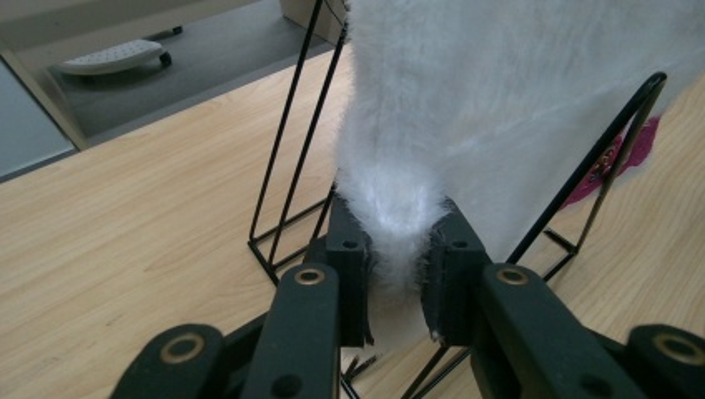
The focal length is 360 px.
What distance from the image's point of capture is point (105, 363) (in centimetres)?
22.7

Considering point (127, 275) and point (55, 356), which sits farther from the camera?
point (127, 275)

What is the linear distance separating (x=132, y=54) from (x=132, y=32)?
1.469 feet

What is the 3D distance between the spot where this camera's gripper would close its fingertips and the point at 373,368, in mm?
144

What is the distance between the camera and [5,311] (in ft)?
0.831

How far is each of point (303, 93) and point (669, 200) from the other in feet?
1.196

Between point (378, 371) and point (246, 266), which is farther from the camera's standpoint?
point (246, 266)

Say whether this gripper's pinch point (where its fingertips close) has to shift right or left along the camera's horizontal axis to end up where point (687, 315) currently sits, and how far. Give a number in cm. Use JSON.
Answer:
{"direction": "right", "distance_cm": 21.0}

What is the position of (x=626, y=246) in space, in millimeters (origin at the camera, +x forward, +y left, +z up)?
(270, -206, -35)

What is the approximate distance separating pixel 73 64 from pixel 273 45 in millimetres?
838

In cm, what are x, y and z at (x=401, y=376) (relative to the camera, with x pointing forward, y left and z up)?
(21.7, -2.9, -10.7)

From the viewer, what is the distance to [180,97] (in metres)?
1.491

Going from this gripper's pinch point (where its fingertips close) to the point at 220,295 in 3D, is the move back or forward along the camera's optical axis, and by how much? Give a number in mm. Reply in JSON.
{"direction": "forward", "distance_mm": 142}

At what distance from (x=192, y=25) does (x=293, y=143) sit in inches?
77.88

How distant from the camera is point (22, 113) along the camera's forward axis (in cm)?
105.9

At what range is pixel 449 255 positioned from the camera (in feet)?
0.246

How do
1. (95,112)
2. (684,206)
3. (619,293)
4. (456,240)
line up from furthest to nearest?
1. (95,112)
2. (684,206)
3. (619,293)
4. (456,240)

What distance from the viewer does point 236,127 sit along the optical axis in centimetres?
38.2

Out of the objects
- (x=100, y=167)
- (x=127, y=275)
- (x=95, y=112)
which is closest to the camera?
(x=127, y=275)

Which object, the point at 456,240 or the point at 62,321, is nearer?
the point at 456,240

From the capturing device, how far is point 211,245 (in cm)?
28.4

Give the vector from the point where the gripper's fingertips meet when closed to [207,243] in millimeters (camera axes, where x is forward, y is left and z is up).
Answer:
(172, 125, -27)

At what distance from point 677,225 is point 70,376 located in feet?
1.457

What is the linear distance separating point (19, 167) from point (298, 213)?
1.308 m

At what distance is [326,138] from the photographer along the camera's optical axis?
36.7 centimetres

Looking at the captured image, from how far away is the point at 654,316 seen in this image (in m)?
0.235

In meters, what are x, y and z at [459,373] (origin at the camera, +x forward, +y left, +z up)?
(0.218, -0.065, -0.105)
